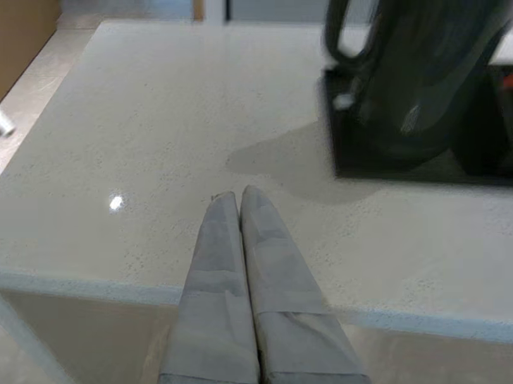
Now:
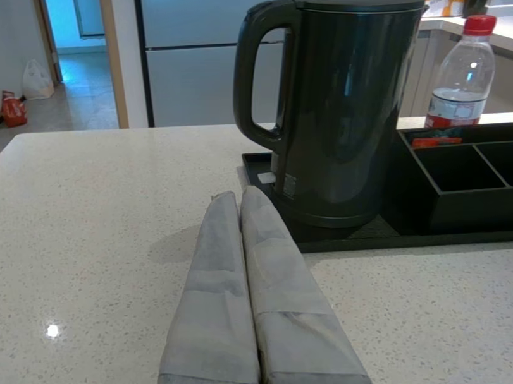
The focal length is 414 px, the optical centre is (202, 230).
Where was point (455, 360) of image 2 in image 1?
[479, 294]
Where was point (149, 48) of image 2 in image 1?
out of view
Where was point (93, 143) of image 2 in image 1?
[176, 38]
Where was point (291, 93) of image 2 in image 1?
[386, 20]
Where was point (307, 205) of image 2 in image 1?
[379, 133]
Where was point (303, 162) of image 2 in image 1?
[384, 92]
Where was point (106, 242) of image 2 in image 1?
[188, 147]
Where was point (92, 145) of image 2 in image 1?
[176, 40]
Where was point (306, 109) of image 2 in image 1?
[398, 40]
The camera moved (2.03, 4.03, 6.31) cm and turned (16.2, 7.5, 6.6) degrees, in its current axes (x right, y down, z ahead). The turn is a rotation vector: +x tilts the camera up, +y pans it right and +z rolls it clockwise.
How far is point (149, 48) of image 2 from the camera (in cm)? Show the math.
In image 1: out of view, so can't triangulate
Estimated depth ≈ 183.5 cm
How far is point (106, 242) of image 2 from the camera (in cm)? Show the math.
In image 1: (188, 147)
Lens distortion: small
Corrected for the turn = (188, 147) rotated by (-16.2, -7.5, -6.6) degrees = (131, 270)
Parallax in y = 270 − 242 = 28 px
Pixels from centre = 270 − 230 = 40 px
Depth = (focal length × move down − pixels from centre × move ahead) ÷ parallax = (414 × 4.03 − 40 × 6.31) ÷ 28 = (1668.42 − 252.4) ÷ 28 = 1416.02 ÷ 28 = 50.6 cm
